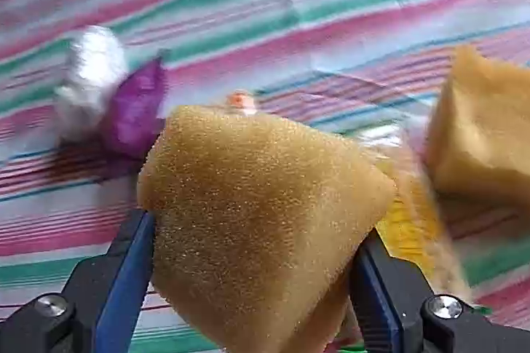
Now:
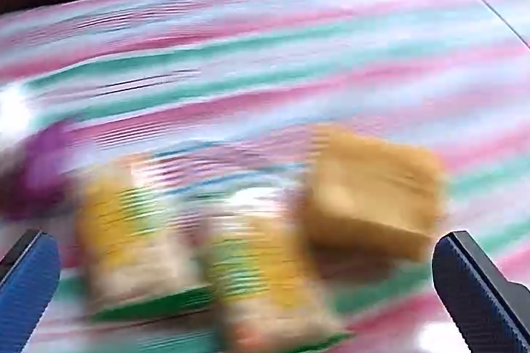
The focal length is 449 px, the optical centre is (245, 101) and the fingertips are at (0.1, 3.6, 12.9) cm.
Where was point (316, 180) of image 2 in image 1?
[445, 117]
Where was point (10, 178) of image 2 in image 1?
[103, 131]
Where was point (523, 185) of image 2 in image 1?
out of view
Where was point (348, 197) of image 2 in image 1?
[484, 138]
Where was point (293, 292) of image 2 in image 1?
[419, 257]
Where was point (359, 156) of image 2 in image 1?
[495, 85]
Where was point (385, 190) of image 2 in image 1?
[529, 130]
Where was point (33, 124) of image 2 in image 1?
[125, 68]
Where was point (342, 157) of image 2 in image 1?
[475, 87]
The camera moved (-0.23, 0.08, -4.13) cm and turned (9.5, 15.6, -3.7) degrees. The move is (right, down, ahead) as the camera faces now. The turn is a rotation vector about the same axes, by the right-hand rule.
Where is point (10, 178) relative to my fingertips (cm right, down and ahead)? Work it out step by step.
In image 1: (103, 131)
Lens distortion: too large to triangulate
Estimated depth ≈ 26.2 cm
Right of the camera ≈ -15.4 cm
Down from the camera ≈ 5.1 cm
Offset = (right, down, depth) - fingertips = (-15.4, 5.1, 26.2) - (0.1, 3.6, 12.9) = (-15.5, 1.5, 13.3) cm
Would closing now pinch that exact spot? no
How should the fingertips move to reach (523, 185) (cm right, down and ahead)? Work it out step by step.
In image 1: out of view, so can't triangulate
Estimated depth ≈ 26.6 cm
Right of the camera ≈ 19.4 cm
Down from the camera ≈ 5.8 cm
Offset = (right, down, depth) - fingertips = (19.4, 5.8, 26.6) - (0.1, 3.6, 12.9) = (19.3, 2.2, 13.7) cm
Would closing now pinch that exact spot? no
